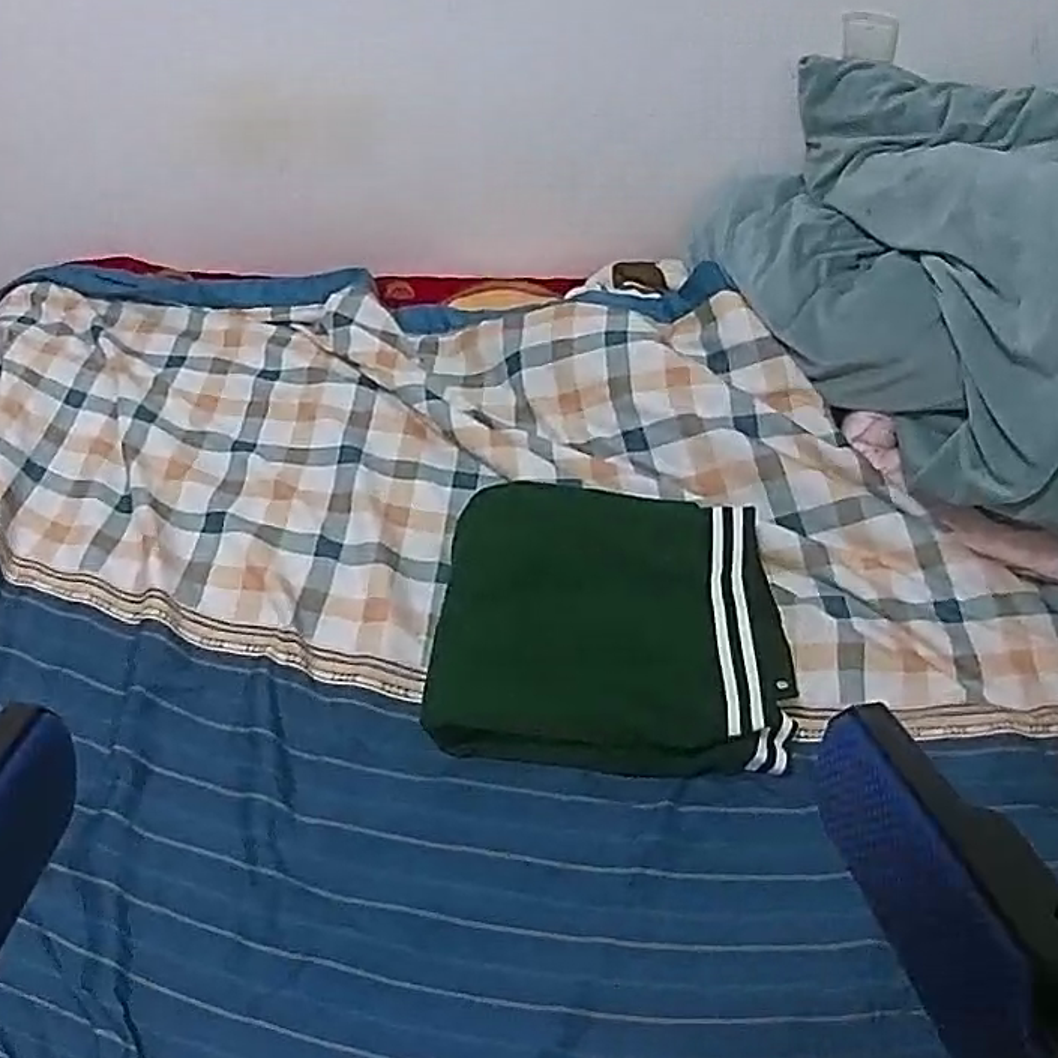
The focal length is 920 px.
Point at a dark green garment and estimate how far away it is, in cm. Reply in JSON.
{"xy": [592, 623], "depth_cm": 78.3}
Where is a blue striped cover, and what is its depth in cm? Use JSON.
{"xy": [372, 997], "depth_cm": 57.9}
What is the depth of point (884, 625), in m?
0.813
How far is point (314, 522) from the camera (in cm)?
94.9
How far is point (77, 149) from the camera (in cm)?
124.3
